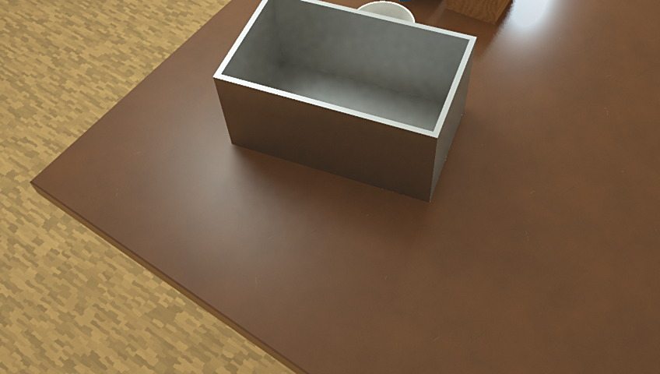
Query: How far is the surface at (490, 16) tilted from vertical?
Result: 1 deg
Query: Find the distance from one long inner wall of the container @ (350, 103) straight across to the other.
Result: 145 millimeters
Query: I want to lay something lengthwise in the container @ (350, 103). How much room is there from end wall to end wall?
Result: 254 millimeters
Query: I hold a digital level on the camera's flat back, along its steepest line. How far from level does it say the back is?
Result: 34 deg
